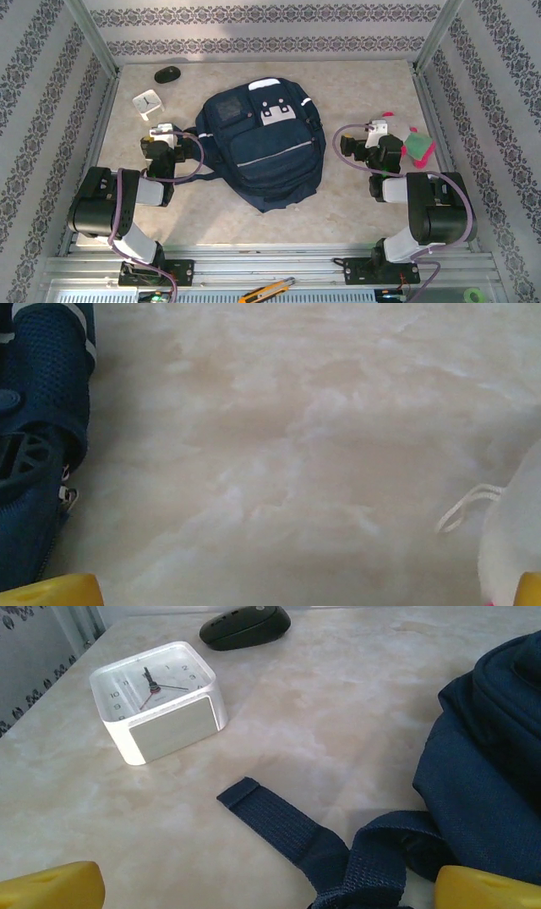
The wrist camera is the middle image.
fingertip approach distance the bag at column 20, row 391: 11.1 centimetres
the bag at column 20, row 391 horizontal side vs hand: left
